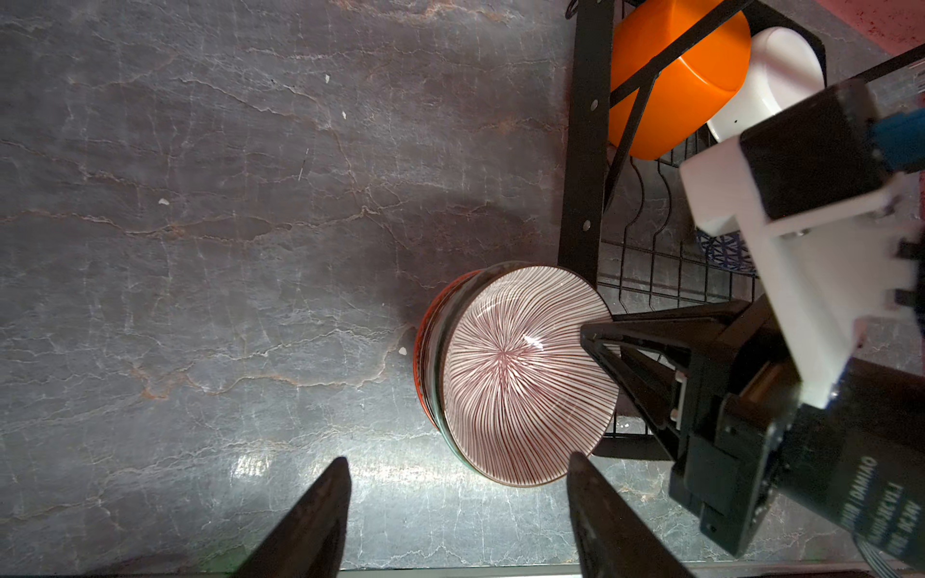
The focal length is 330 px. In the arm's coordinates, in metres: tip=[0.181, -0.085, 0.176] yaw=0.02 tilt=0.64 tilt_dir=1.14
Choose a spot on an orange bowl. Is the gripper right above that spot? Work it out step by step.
Orange bowl: pixel (676, 85)
Where the gripper would land: (393, 379)
Offset right in the image ~ 0.191 m
Offset up in the image ~ 0.202 m
Image right, in the arm's axes = (cos(yaw), sin(yaw)) = (cos(0.02), sin(0.02)) = (1.000, 0.020)
Image up, in the arm's axes = (-sin(yaw), cos(yaw)) = (-0.020, 1.000)
Move = offset right * image right + offset up * image up = 0.191 * (1.000, 0.020) + 0.202 * (-0.020, 1.000) = (0.187, 0.206) m
New position = tip + move = (0.181, -0.085) + (0.187, 0.206) = (0.368, 0.121) m
Distance to move = sqrt(0.187**2 + 0.206**2) = 0.278 m
Lined up (within 0.02 m)? 0.278 >= 0.02, so no
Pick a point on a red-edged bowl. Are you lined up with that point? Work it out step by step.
Red-edged bowl: pixel (418, 349)
Where the gripper would land: (393, 379)
Offset right in the image ~ 0.009 m
Offset up in the image ~ 0.025 m
Image right, in the arm's axes = (cos(yaw), sin(yaw)) = (cos(0.02), sin(0.02)) = (1.000, 0.020)
Image up, in the arm's axes = (-sin(yaw), cos(yaw)) = (-0.020, 1.000)
Move = offset right * image right + offset up * image up = 0.009 * (1.000, 0.020) + 0.025 * (-0.020, 1.000) = (0.008, 0.025) m
New position = tip + move = (0.181, -0.085) + (0.008, 0.025) = (0.189, -0.060) m
Distance to move = sqrt(0.008**2 + 0.025**2) = 0.026 m
Lined up (within 0.02 m)? 0.026 >= 0.02, so no
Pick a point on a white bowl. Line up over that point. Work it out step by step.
White bowl: pixel (782, 75)
Where the gripper would land: (393, 379)
Offset right in the image ~ 0.351 m
Offset up in the image ~ 0.257 m
Image right, in the arm's axes = (cos(yaw), sin(yaw)) = (cos(0.02), sin(0.02)) = (1.000, 0.020)
Image up, in the arm's axes = (-sin(yaw), cos(yaw)) = (-0.020, 1.000)
Move = offset right * image right + offset up * image up = 0.351 * (1.000, 0.020) + 0.257 * (-0.020, 1.000) = (0.346, 0.264) m
New position = tip + move = (0.181, -0.085) + (0.346, 0.264) = (0.527, 0.179) m
Distance to move = sqrt(0.346**2 + 0.264**2) = 0.435 m
Lined up before moving (within 0.02 m)? 0.435 >= 0.02, so no
